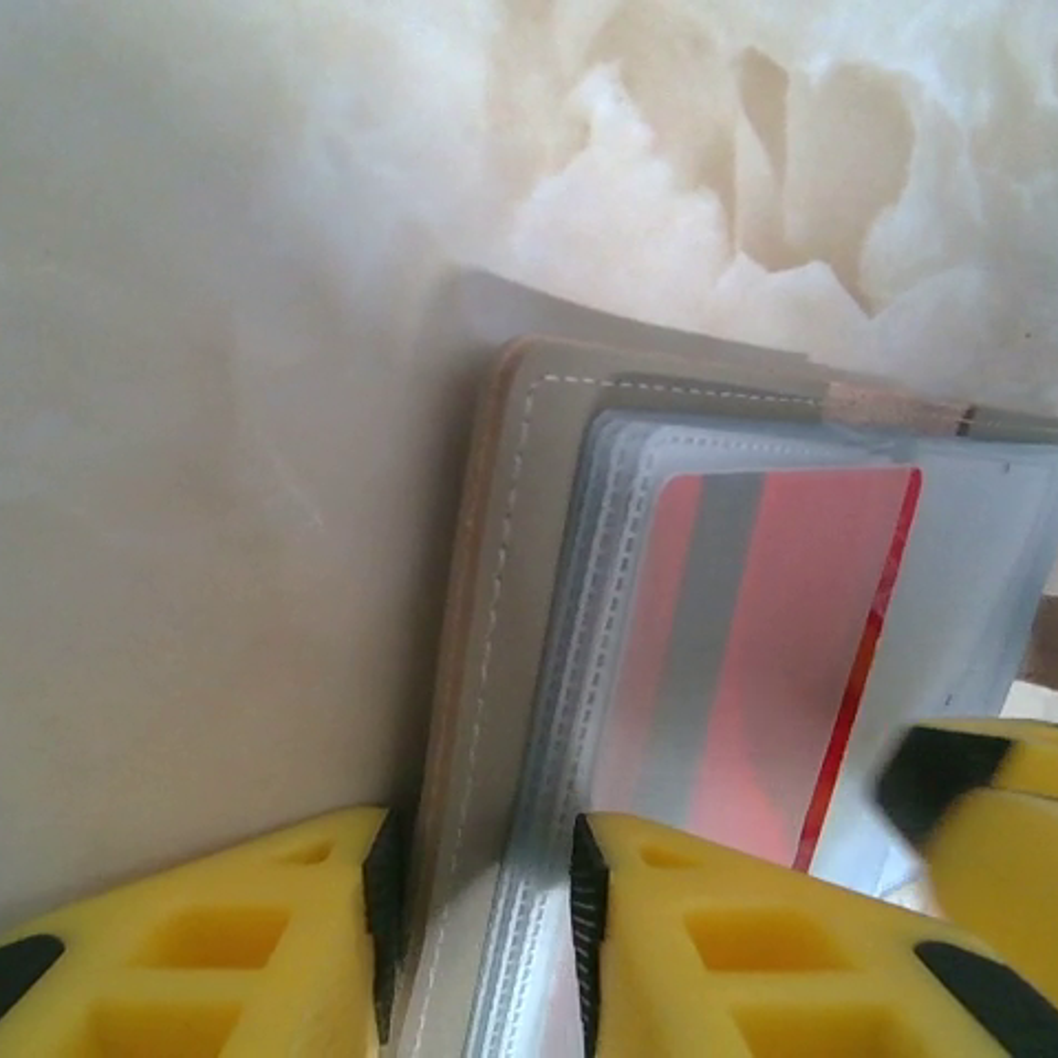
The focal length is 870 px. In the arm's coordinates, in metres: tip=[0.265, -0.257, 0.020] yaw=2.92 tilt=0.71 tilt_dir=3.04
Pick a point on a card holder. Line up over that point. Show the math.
Card holder: at (508, 660)
Going straight down, the gripper lands at: (488, 852)
Gap right in the image ≈ 0.001 m
Gap up in the image ≈ 0.024 m
Image right, in the arm's axes = (cos(yaw), sin(yaw)) = (cos(2.92), sin(2.92)) = (-0.976, 0.220)
Image up, in the arm's axes = (-sin(yaw), cos(yaw)) = (-0.220, -0.976)
Move = gap right * image right + gap up * image up = 0.001 * (-0.976, 0.220) + 0.024 * (-0.220, -0.976) = (-0.006, -0.023) m
New position = tip + move = (0.265, -0.257) + (-0.006, -0.023) = (0.259, -0.280) m
Distance to move = sqrt((-0.006)^2 + (-0.023)^2) = 0.024 m
Lined up already (within 0.02 m)? 0.024 >= 0.02, so no
